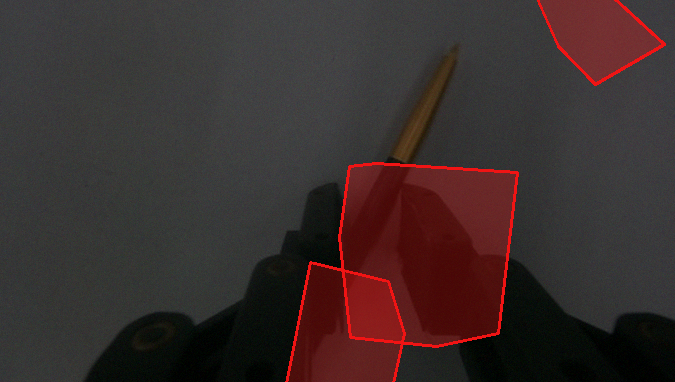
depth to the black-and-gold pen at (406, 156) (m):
0.10
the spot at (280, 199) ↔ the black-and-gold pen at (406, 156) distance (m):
0.04
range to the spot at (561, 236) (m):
0.11
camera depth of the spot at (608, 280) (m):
0.11
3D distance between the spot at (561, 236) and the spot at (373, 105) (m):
0.07
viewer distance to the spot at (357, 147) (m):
0.11
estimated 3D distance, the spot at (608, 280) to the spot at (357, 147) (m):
0.09
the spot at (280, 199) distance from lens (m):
0.11
